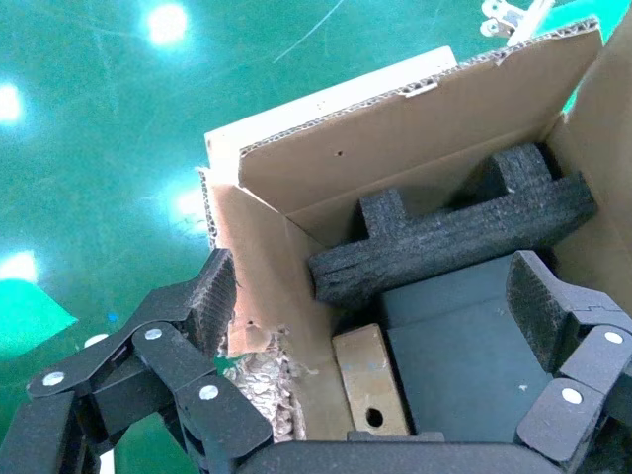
Give me the range from the camera to point (166, 209).
Answer:
Around 19.0 in.
How far into the scene is point (69, 228), counting from the camera?
Answer:
Around 20.0 in.
Tell me the distance from the viewpoint to point (128, 264).
Answer:
Around 19.1 in.
Estimate the camera's range to point (36, 198).
Answer:
Around 20.6 in.
